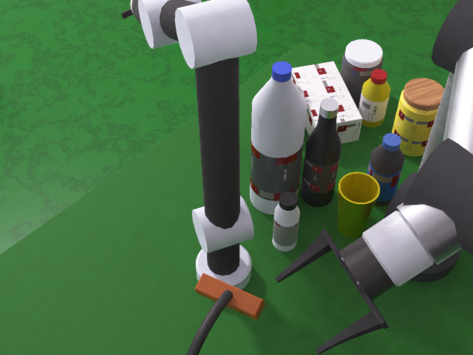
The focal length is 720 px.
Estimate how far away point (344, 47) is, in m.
2.929
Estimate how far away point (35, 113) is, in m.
2.685
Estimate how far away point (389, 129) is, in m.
1.443
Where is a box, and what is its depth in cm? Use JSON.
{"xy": [327, 86], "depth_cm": 143.2}
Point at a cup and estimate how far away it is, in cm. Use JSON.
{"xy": [354, 211], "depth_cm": 120.3}
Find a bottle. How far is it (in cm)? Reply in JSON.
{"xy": [374, 99], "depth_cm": 138.8}
